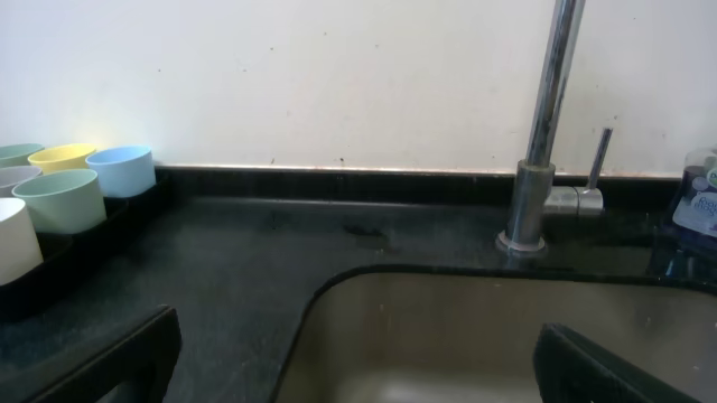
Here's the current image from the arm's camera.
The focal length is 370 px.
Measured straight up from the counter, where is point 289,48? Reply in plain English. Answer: It's 0.206 m up.
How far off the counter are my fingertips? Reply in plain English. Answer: The tips are 0.167 m up.
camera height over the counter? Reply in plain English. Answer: It's 0.243 m up.
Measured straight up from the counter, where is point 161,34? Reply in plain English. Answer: Its height is 0.227 m.
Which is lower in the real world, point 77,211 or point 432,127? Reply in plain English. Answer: Point 77,211 is lower.
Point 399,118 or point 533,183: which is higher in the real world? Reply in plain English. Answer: It's point 399,118.
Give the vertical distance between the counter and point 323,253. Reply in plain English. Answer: Its height is 0.000 m.
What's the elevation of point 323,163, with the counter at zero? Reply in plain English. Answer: It's 0.053 m up.
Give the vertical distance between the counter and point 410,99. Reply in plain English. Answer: Its height is 0.142 m.
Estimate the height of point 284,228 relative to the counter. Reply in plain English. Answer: It's 0.000 m up.
